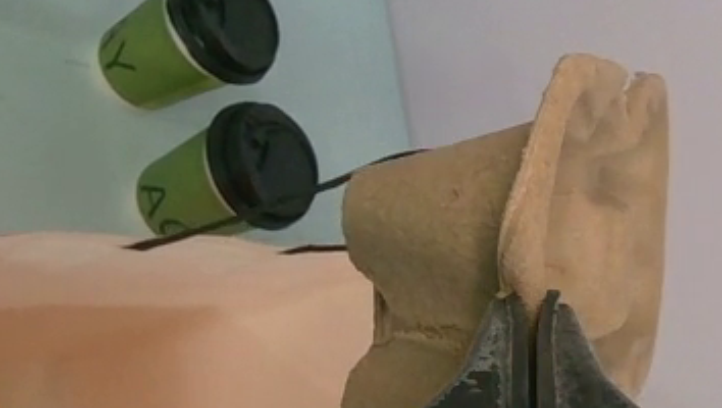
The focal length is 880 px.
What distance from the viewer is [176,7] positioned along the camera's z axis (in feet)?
1.984

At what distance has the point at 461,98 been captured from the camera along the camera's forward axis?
3.065ft

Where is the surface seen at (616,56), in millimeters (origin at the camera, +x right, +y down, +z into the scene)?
(247, -144, 823)

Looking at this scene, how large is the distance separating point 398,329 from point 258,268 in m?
0.238

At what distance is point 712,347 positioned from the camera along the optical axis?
0.734m

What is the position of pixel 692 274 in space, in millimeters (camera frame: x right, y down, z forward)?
(298, 64, 753)

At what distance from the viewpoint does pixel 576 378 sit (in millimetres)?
100

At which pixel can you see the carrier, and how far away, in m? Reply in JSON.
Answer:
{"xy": [588, 200], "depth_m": 0.171}

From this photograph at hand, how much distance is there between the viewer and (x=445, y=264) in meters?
0.153

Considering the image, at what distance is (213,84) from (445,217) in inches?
19.83

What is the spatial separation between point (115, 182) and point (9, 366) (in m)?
0.153

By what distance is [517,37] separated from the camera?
89.7 cm

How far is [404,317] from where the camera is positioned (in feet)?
0.539

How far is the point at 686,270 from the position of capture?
2.485 ft

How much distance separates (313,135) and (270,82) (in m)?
0.063
